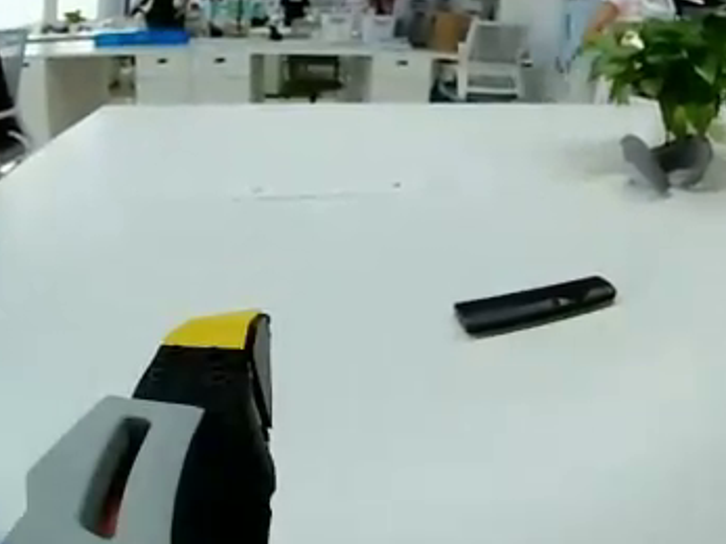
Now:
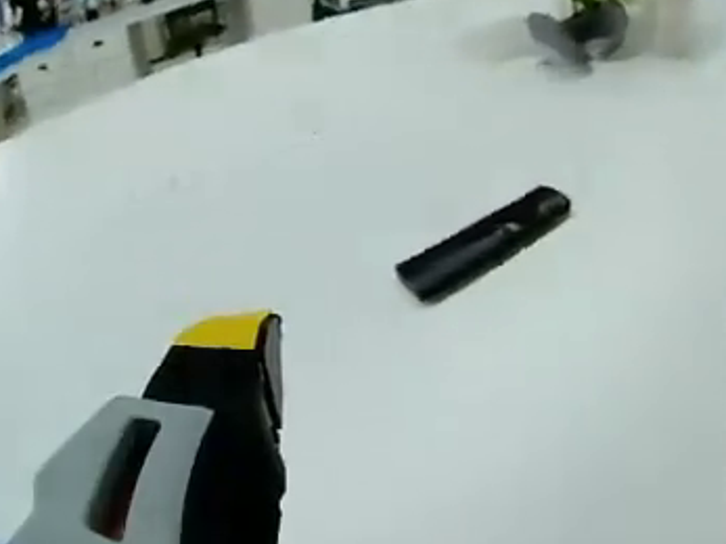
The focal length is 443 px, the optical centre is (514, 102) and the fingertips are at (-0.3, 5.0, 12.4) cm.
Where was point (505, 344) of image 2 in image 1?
[529, 386]
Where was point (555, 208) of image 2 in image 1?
[603, 295]
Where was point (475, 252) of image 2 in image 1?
[527, 311]
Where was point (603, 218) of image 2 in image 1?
[647, 311]
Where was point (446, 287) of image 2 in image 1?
[496, 329]
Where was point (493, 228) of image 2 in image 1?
[546, 297]
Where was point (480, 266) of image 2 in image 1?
[529, 321]
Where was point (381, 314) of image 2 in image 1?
[428, 343]
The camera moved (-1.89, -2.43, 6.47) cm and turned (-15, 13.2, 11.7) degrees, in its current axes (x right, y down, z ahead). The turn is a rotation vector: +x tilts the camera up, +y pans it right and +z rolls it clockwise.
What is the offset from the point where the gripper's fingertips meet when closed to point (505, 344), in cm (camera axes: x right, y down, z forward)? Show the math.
Match in image 1: (529, 386)
Lens distortion: too large to triangulate
Estimated depth ≈ 24.6 cm
Right of the camera ≈ -0.5 cm
Down from the camera ≈ 15.0 cm
Offset = (right, down, depth) − fingertips = (-0.5, 15.0, 24.6) − (-0.3, 5.0, 12.4) = (-0.2, 10.0, 12.2) cm
Is that point where the fingertips would close? no
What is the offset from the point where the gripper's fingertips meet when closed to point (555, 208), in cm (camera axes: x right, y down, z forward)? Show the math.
Match in image 1: (603, 295)
Lens distortion: too large to triangulate
Estimated depth ≈ 35.3 cm
Right of the camera ≈ 3.4 cm
Down from the camera ≈ 8.6 cm
Offset = (right, down, depth) − fingertips = (3.4, 8.6, 35.3) − (-0.3, 5.0, 12.4) = (3.7, 3.6, 22.9) cm
Is that point where the fingertips would close? no
